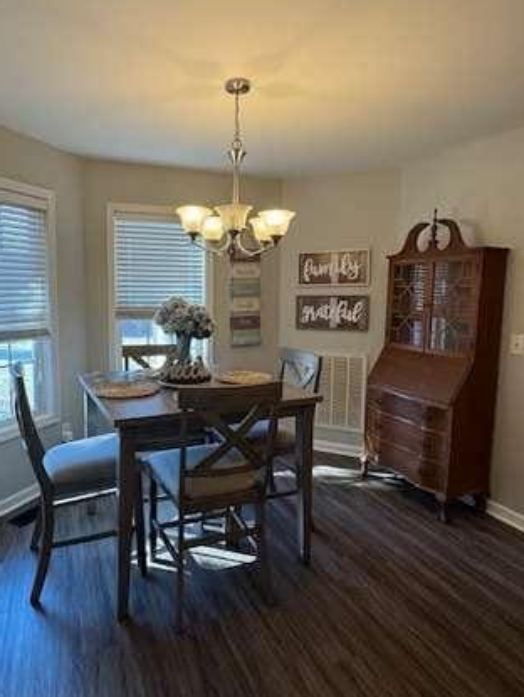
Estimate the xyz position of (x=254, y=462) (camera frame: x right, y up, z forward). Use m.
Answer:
(-0.05, -0.53, 2.10)

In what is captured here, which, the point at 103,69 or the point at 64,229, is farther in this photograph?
the point at 64,229

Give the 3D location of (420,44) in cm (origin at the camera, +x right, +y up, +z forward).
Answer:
(65, 127, 189)

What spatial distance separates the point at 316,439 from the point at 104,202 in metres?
2.80

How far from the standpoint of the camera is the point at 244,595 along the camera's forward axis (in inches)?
87.5

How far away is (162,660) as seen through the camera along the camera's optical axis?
179cm

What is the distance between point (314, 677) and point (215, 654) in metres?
0.39

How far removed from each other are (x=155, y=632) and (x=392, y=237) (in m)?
3.30

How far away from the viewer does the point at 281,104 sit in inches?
95.9

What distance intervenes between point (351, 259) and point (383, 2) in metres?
2.43

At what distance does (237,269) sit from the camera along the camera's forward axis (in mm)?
4026

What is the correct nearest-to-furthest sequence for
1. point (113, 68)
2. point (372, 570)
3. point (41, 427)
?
point (113, 68), point (372, 570), point (41, 427)

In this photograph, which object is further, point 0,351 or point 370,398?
point 370,398

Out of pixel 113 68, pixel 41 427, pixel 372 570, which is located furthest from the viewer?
pixel 41 427

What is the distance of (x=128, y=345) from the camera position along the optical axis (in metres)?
3.37

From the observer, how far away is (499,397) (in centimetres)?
316

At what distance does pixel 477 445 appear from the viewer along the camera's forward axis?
314 centimetres

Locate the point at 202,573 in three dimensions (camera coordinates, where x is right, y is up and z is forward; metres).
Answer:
(-0.33, -1.18, 2.36)

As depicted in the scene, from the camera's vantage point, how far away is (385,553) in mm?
2662

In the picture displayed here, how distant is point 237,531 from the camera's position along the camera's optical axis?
2203mm

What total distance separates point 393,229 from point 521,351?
143cm

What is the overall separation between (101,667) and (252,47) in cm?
260

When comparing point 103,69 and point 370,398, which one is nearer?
point 103,69
